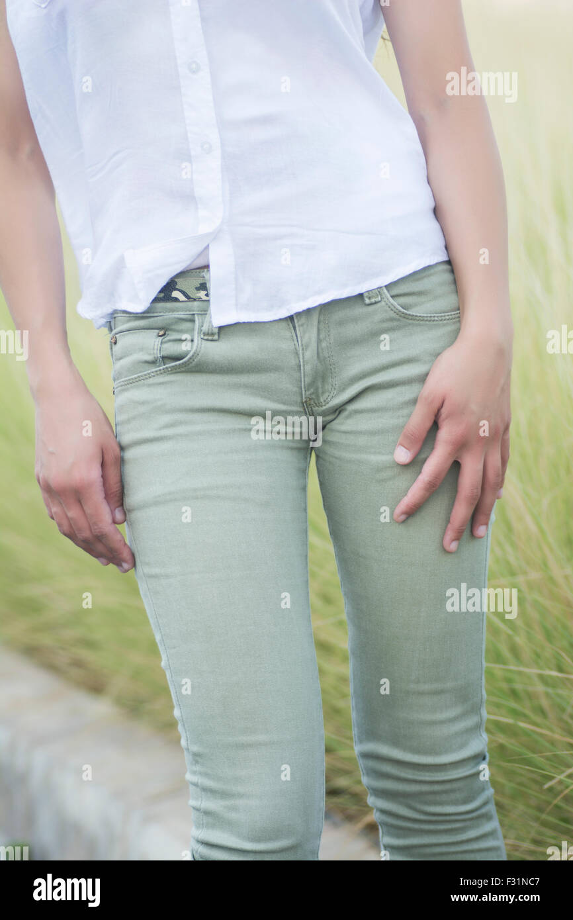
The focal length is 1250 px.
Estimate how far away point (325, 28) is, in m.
1.04
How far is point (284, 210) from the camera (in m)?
1.03
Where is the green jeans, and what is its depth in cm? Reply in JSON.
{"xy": [256, 565], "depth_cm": 100.0}
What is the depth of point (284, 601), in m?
1.01
